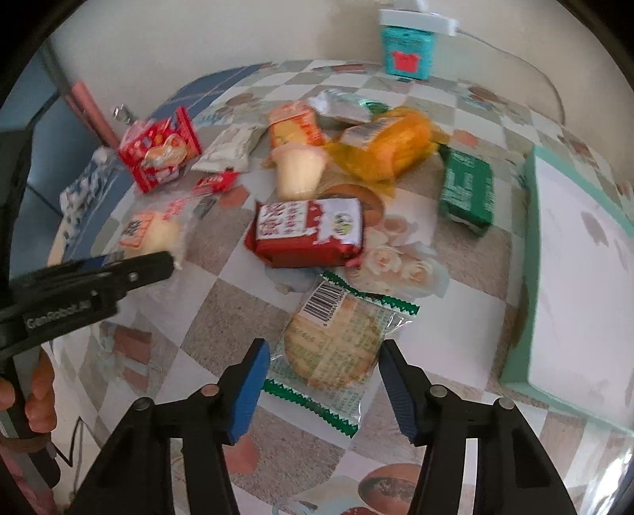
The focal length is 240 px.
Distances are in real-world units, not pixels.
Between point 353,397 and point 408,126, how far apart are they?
0.187 meters

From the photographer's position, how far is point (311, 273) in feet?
0.522

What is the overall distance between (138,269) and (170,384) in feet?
0.282

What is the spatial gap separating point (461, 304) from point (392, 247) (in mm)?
59

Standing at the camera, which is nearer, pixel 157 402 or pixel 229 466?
pixel 229 466

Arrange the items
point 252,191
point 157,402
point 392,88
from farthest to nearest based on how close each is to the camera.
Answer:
1. point 392,88
2. point 252,191
3. point 157,402

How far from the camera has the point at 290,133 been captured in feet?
0.579

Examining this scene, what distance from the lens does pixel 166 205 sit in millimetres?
147

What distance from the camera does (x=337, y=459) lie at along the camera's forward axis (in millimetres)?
111

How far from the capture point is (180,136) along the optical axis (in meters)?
0.196

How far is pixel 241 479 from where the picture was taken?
0.109m

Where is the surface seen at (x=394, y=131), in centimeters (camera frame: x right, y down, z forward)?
(5.4, -10.7, 14.8)

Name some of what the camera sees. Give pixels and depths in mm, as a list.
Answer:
- cracker [331,345]: 116 mm

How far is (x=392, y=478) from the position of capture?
0.330ft

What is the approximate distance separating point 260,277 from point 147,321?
0.109m

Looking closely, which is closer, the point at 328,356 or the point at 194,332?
the point at 328,356

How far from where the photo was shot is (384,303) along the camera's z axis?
0.131 m

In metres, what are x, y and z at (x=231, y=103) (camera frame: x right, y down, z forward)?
(-0.142, -0.277, 0.293)
